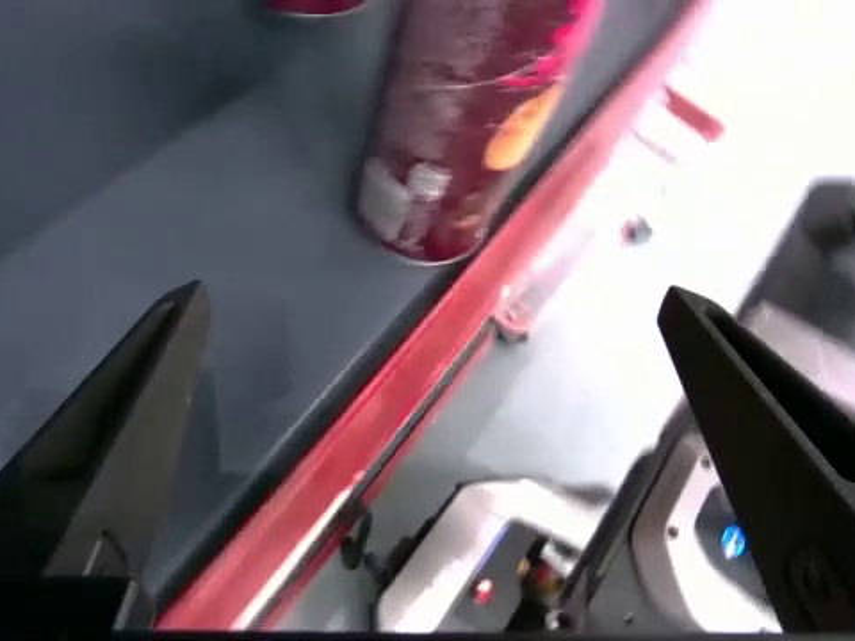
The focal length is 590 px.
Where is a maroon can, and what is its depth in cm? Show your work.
Location: (458, 125)
Edge pixels: (383, 92), (538, 139)
Size in the image = sqrt((538 - 383)**2 + (139 - 92)**2) = 162 px
Real size ~ 6.0 cm
Depth = focal length * real size / size in the image = 590 * 6.0 / 162 = 21.9 cm
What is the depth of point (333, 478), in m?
0.236
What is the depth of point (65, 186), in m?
0.255
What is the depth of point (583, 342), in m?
1.354
